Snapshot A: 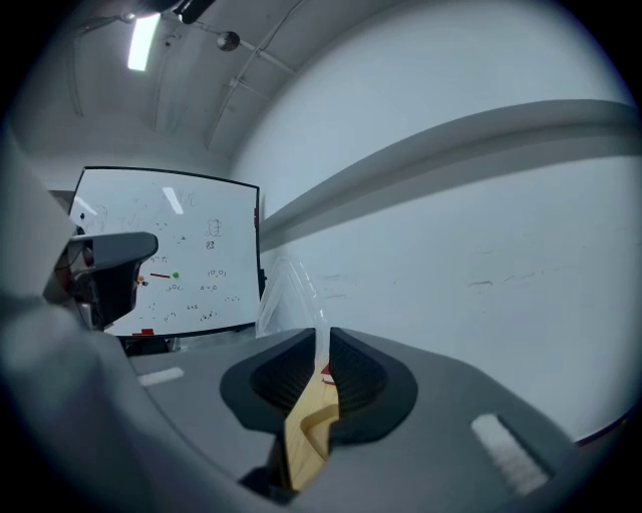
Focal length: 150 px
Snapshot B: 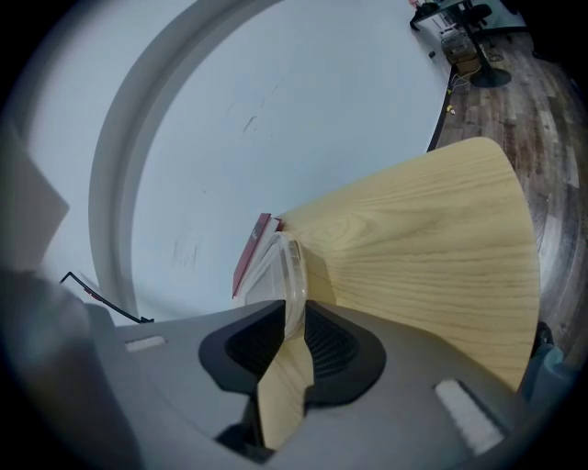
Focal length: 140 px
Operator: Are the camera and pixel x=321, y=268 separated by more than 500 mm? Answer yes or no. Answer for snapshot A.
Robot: yes
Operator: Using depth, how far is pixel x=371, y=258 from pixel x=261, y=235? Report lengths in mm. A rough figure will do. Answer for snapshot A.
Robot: Pixel x=371, y=258 and pixel x=261, y=235 are 968 mm apart.
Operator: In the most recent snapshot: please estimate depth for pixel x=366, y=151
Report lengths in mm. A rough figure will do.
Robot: The distance between the lens and pixel x=366, y=151 is 484 mm.
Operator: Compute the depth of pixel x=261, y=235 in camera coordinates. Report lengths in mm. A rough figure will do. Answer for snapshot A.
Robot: Relative to the camera, pixel x=261, y=235 sits at a depth of 1223 mm.
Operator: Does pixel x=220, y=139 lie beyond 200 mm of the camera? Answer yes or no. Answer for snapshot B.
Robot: yes
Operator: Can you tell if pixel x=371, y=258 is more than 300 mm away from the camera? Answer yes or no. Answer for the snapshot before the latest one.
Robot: yes
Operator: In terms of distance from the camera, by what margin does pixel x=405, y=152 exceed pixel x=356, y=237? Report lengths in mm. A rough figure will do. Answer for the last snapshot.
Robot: Seen from the camera, pixel x=405, y=152 lies further off than pixel x=356, y=237 by about 236 mm.
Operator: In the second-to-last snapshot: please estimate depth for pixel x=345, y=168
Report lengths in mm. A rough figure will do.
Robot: The range from the camera to pixel x=345, y=168 is 528 mm.
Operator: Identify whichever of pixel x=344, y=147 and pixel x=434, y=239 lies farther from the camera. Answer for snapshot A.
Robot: Comparing how far pixel x=344, y=147 and pixel x=434, y=239 are from the camera, the farther is pixel x=344, y=147.
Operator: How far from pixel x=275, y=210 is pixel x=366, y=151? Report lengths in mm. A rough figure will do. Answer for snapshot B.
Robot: The estimated distance from pixel x=275, y=210 to pixel x=366, y=151 is 448 mm.
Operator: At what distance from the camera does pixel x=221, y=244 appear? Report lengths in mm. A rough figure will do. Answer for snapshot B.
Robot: Pixel x=221, y=244 appears at a camera distance of 561 mm.
